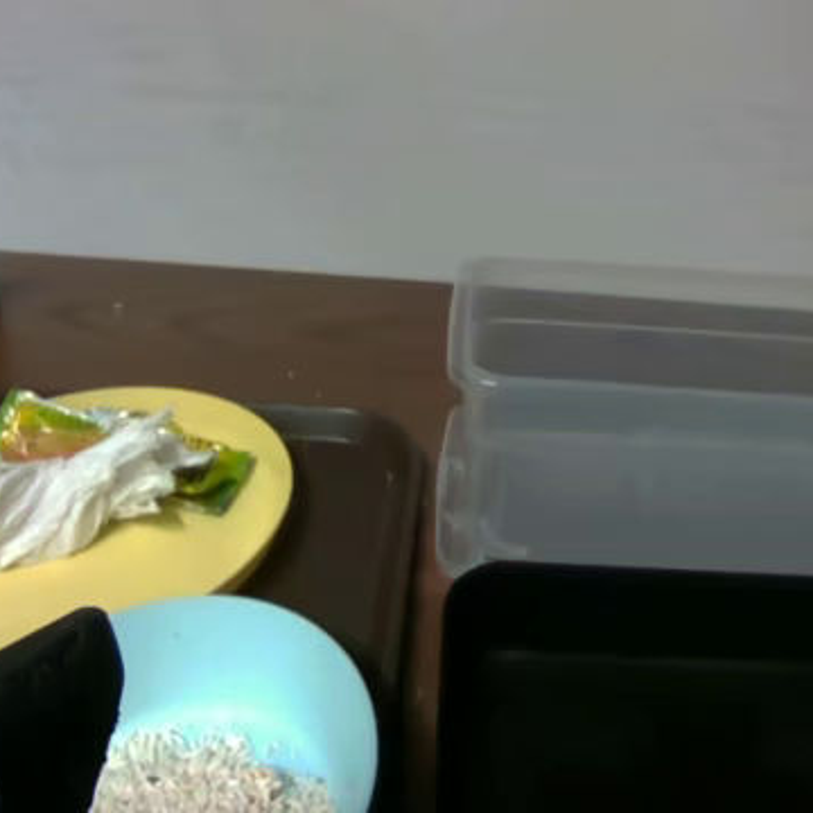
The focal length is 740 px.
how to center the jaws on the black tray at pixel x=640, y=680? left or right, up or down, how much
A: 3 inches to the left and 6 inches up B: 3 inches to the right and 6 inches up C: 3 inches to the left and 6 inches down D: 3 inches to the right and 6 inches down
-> D
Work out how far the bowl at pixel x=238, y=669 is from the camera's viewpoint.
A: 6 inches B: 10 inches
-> B
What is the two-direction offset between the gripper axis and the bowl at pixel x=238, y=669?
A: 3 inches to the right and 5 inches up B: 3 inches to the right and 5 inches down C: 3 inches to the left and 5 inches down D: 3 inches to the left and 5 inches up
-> C
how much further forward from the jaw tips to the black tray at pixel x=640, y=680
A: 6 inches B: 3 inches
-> A
